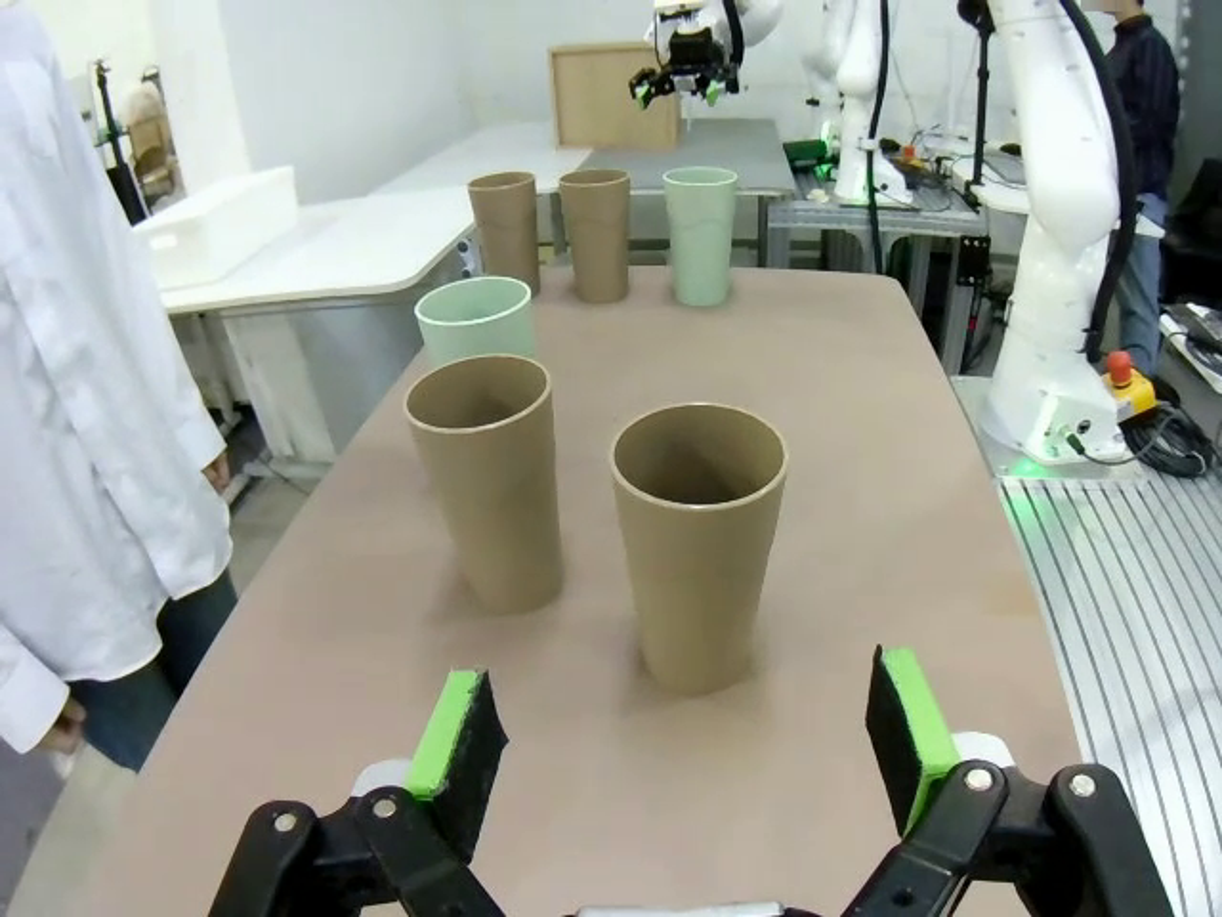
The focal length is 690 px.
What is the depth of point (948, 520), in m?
0.51
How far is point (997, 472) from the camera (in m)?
0.76
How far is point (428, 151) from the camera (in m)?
2.59
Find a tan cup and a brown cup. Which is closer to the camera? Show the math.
Tan cup: at (485, 444), depth ≈ 36.9 cm
Brown cup: at (596, 195), depth ≈ 77.7 cm
Compare the depths: 36.9 < 77.7
Answer: tan cup
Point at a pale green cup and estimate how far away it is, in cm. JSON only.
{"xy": [701, 195], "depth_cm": 75.1}
